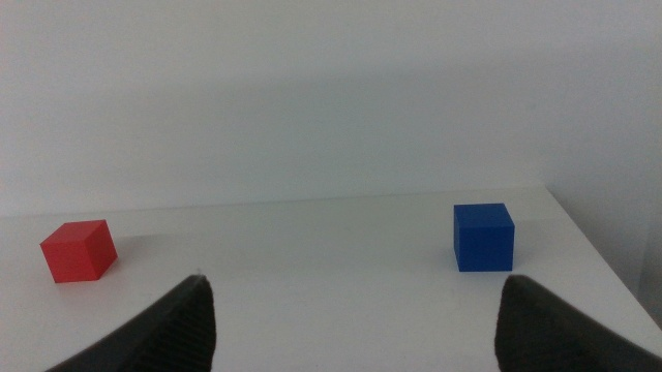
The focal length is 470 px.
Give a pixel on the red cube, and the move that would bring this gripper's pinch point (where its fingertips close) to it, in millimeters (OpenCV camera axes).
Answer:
(78,251), offset (-278, 40, 385)

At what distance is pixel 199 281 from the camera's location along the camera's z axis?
11.0cm

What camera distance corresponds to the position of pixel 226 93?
0.625 m

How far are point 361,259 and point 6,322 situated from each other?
349 millimetres

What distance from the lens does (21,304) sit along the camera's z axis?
47.3 centimetres

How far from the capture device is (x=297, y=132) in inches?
25.07

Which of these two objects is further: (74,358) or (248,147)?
(248,147)

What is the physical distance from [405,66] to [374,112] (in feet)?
0.228

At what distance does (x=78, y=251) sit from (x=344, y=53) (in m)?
0.383

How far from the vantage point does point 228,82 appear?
0.619m

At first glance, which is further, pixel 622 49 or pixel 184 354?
pixel 622 49

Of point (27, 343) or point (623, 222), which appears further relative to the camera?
point (623, 222)

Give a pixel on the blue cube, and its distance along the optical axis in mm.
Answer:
[483,237], 446 mm

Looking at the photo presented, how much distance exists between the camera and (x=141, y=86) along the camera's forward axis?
0.633 metres

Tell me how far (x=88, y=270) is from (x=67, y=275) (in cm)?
2.6

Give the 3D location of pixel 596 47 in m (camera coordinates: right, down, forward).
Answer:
(0.315, -0.164, 0.559)

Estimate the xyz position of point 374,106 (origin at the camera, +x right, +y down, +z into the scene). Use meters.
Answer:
(0.057, -0.102, 0.613)

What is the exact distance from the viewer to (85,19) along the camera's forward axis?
0.605m

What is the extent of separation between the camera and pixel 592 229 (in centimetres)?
64.8
